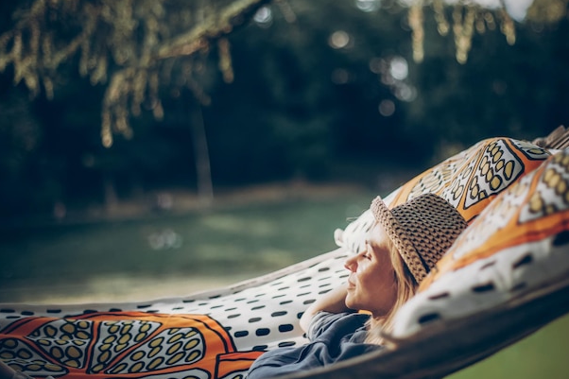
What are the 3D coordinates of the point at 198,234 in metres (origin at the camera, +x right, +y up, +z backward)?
(-1.21, -0.64, -7.06)

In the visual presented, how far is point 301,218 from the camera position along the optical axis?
8.05 metres

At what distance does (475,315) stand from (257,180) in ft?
34.0

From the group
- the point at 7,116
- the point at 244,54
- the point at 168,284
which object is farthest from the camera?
the point at 244,54

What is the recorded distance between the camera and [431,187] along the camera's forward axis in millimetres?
1865

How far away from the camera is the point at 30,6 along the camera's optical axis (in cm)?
330

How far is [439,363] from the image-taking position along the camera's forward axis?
0.95 m

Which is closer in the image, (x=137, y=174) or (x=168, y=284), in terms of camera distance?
(x=168, y=284)

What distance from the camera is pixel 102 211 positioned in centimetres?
885

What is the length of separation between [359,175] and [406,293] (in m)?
10.8

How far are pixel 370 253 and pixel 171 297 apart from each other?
111cm

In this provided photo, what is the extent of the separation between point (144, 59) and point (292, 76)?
825 centimetres

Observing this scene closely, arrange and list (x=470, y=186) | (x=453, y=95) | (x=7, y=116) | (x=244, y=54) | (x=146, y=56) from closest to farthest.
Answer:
1. (x=470, y=186)
2. (x=146, y=56)
3. (x=7, y=116)
4. (x=453, y=95)
5. (x=244, y=54)

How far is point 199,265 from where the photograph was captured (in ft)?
17.5

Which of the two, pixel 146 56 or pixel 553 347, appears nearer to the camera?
pixel 553 347

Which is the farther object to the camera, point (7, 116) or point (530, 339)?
point (7, 116)

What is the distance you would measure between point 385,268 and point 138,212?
26.2ft

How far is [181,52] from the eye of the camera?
373 cm

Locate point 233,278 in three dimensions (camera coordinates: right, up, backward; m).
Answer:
(-0.47, -0.83, -4.67)

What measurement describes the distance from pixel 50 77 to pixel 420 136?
918cm

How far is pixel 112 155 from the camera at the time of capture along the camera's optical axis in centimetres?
915

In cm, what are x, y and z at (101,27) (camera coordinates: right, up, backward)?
(-132, 117, -360)

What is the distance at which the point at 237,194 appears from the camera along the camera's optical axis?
1053cm
